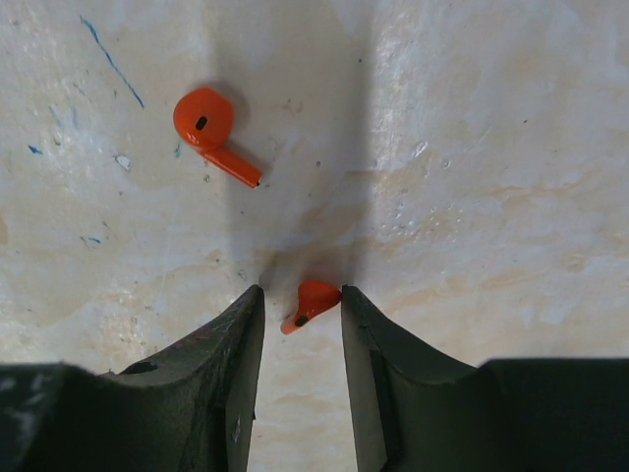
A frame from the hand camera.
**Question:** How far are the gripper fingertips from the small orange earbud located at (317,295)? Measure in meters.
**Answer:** 0.007 m

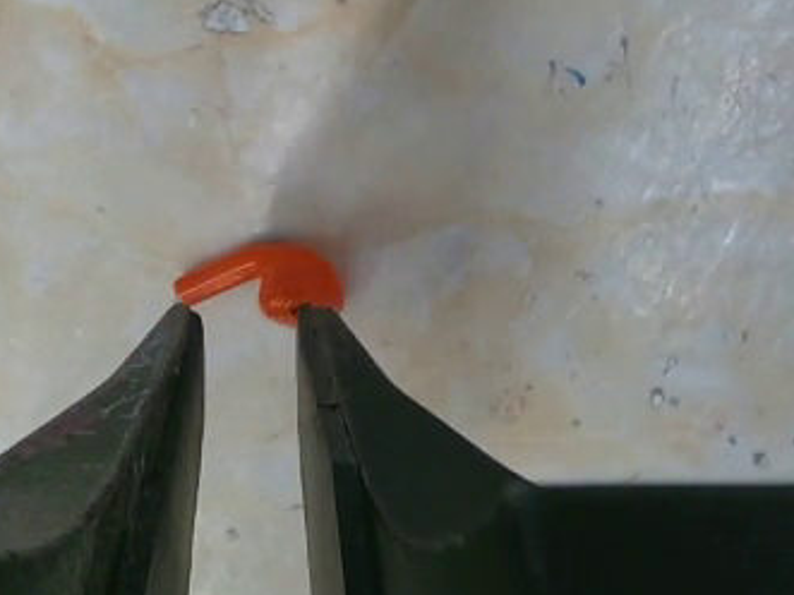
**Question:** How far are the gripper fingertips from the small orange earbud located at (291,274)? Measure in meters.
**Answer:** 0.023 m

